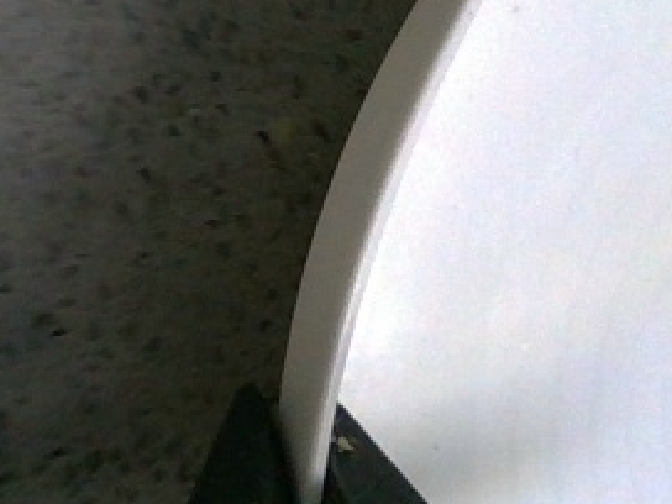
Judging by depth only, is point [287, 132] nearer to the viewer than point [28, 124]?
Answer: no
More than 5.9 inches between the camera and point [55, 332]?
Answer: no
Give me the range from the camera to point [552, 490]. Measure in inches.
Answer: around 5.3 inches
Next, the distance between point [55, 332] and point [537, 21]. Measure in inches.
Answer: around 2.7 inches
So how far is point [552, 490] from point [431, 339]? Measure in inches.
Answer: around 1.2 inches
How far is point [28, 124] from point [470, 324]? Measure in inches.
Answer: around 2.3 inches
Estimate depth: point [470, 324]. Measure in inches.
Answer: around 4.9 inches
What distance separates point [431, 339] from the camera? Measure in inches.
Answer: around 4.8 inches
